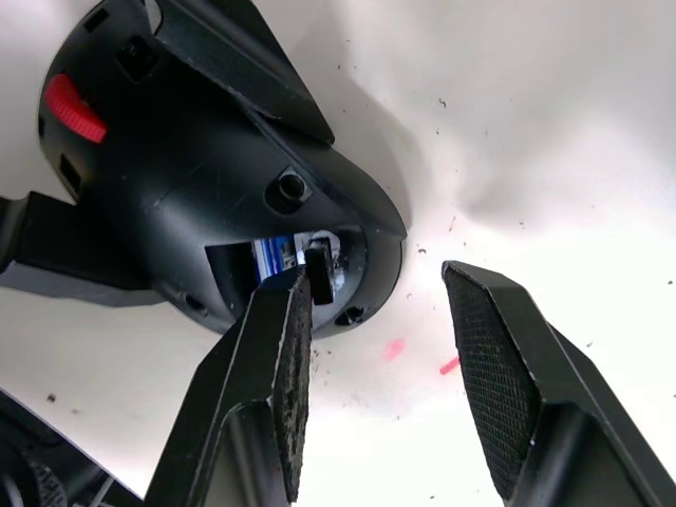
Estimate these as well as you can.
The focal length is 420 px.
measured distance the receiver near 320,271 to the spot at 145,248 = 1.8 inches
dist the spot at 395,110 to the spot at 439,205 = 1.2 inches
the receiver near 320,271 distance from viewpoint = 4.1 inches
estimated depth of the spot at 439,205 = 4.8 inches
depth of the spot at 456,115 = 4.5 inches
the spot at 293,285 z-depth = 3.4 inches
